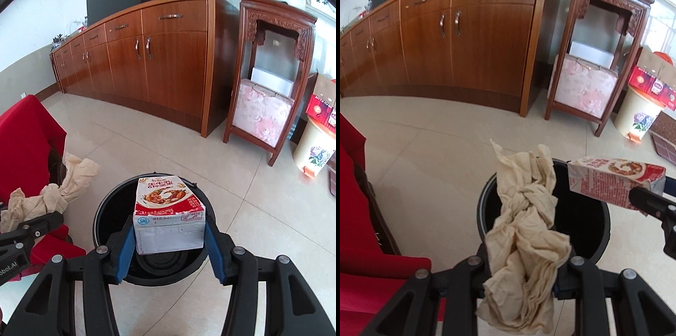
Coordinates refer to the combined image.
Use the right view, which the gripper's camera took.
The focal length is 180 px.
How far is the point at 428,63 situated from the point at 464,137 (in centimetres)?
52.9

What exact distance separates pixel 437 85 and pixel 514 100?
481 mm

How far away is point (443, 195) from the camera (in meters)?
0.574

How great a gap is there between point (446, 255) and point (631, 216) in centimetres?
67.9

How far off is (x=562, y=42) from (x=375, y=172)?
95.7 cm

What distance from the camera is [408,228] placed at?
1.609ft

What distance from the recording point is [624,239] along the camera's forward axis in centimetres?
48.5

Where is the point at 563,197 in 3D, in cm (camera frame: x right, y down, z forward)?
(13.5, 7.0, 41.0)

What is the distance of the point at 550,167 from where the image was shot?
119 millimetres

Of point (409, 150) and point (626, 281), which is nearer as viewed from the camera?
point (626, 281)

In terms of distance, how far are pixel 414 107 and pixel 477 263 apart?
1.115 m

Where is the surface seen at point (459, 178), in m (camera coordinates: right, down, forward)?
(-0.178, 0.035, 0.623)

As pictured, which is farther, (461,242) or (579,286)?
(461,242)

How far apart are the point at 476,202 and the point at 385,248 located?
13.07 inches

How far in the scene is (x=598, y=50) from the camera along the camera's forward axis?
2.110 ft

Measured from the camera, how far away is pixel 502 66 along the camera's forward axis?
0.709 meters

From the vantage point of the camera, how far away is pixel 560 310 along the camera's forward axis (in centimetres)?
35.1

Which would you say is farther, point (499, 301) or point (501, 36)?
point (501, 36)

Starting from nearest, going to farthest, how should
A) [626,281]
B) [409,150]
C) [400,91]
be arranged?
[626,281], [409,150], [400,91]

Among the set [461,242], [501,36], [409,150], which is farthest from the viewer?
[409,150]

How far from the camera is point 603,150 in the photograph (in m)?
0.763

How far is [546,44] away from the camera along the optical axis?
2.444 feet

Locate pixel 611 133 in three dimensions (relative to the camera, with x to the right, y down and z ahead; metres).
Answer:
(0.581, -0.210, 0.859)
